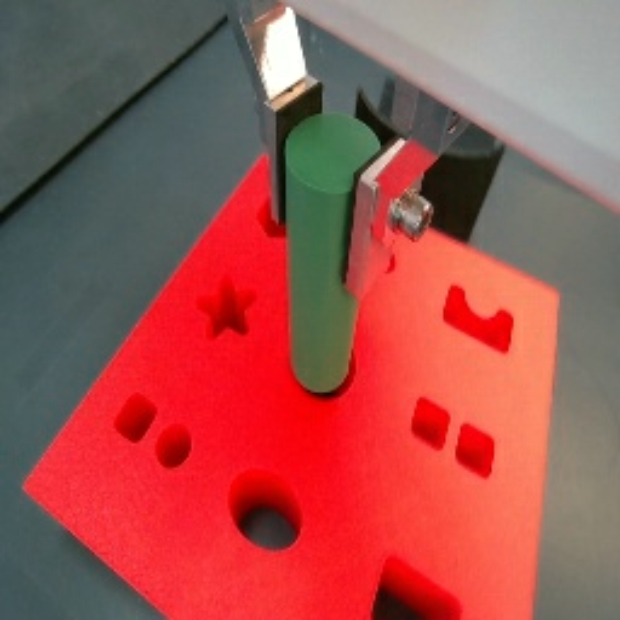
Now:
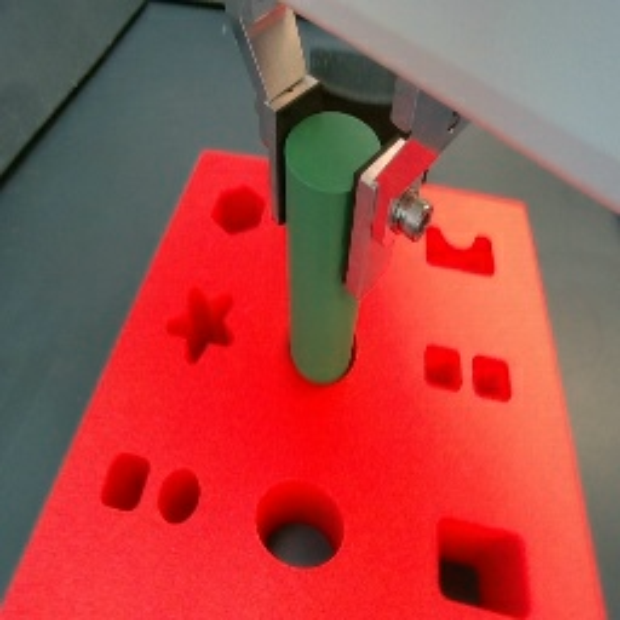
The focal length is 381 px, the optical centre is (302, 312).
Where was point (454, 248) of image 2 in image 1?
[474, 314]
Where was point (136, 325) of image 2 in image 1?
[173, 292]
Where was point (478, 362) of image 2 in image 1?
[466, 430]
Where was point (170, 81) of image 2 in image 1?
hidden
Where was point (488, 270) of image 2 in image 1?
[502, 346]
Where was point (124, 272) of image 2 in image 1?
[179, 240]
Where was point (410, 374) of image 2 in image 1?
[397, 417]
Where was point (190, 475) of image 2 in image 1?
[185, 433]
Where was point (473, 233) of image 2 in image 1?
[497, 306]
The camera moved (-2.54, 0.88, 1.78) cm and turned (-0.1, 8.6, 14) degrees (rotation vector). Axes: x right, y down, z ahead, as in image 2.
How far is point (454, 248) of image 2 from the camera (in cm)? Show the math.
Match in image 1: (474, 314)
Lens distortion: small, but non-square pixels can throw off triangulation
Estimated depth: about 23.3 cm
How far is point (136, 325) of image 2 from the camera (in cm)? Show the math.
Match in image 1: (173, 292)
Lens distortion: small
Corrected for the turn = (173, 292) rotated by (0.1, -8.6, -14) degrees = (105, 331)
Shift in x = 105 - 136 = -31 px
Pixels from centre = 105 - 302 = -197 px
Depth = (focal length * move right - pixels from centre * move ahead) / shift = (381 * (-2.54) - (-197) * 1.78) / (-31) = (-967.74 - (-350.66)) / (-31) = -617.08 / (-31) = 19.9 cm
